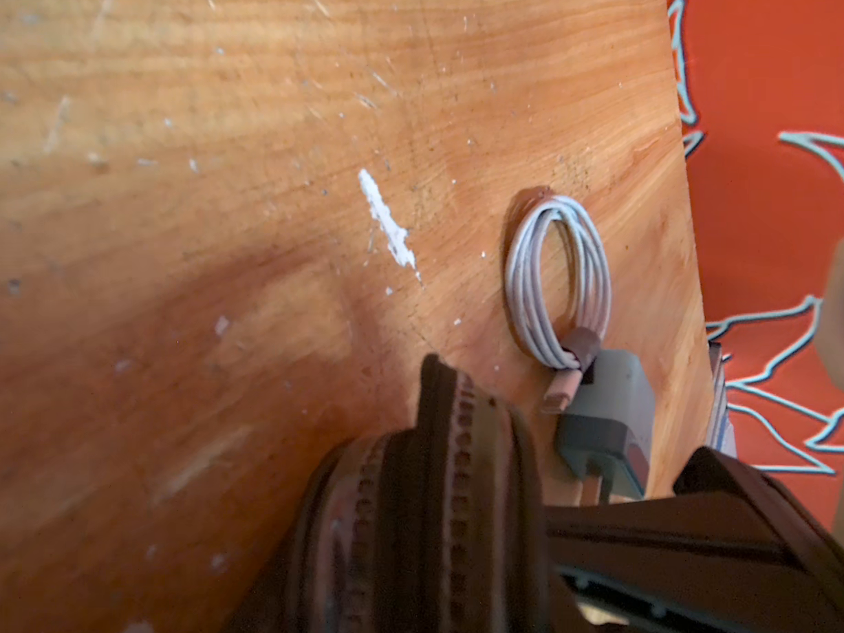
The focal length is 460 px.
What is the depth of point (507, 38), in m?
0.160
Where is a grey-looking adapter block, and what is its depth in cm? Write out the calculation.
Location: (604, 426)
Edge pixels: (558, 421), (652, 429)
Size in the image = sqrt((652 - 558)^2 + (429 - 421)^2) = 94 px
Actual size: about 3.7 cm
Depth = focal length * actual size / size in the image = 460 * 3.7 / 94 = 18.1 cm
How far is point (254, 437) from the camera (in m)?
0.085
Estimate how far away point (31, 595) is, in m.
0.061
